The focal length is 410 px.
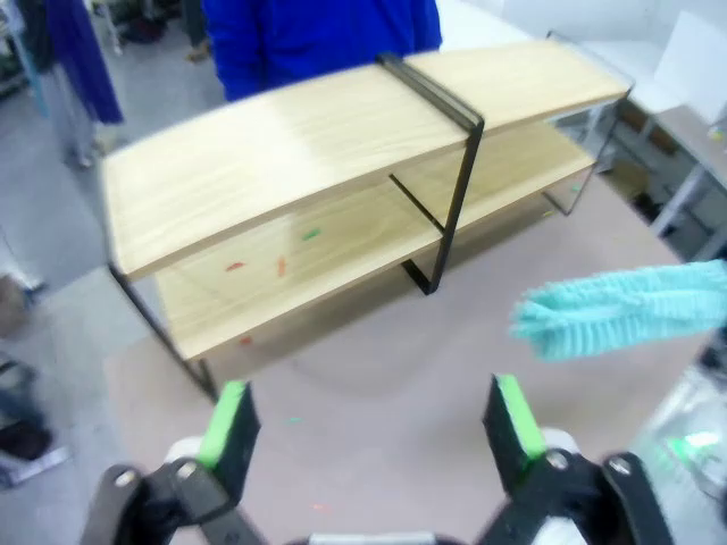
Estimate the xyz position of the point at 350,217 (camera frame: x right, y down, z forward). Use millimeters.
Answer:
(-19, -92, 614)

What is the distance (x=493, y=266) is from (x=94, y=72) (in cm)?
229.9

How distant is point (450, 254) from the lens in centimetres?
77.7

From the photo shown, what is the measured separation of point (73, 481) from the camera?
1165 millimetres

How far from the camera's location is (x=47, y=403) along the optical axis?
52.42 inches

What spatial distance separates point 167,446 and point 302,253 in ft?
1.220

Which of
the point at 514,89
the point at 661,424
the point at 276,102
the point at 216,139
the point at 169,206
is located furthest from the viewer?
the point at 661,424

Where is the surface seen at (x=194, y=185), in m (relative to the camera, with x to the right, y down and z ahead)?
(-0.172, -0.095, 0.390)

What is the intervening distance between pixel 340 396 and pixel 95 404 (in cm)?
130.7

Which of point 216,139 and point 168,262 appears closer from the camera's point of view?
point 168,262

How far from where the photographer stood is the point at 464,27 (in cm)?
141.2

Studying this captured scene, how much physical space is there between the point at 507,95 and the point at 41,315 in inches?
82.57

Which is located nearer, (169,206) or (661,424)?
(169,206)

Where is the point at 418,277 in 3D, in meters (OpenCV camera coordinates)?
(0.100, -0.002, 0.742)

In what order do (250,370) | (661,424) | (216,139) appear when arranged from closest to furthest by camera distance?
(216,139) < (250,370) < (661,424)

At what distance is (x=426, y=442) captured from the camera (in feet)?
1.915

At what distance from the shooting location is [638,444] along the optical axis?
695 mm

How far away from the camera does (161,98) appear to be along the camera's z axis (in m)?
2.510

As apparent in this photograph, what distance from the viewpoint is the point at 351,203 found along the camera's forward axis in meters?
0.631

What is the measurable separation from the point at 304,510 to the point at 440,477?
20.3 cm

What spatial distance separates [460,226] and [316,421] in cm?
36.8

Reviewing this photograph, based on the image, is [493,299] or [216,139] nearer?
[216,139]

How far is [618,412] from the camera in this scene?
604 mm
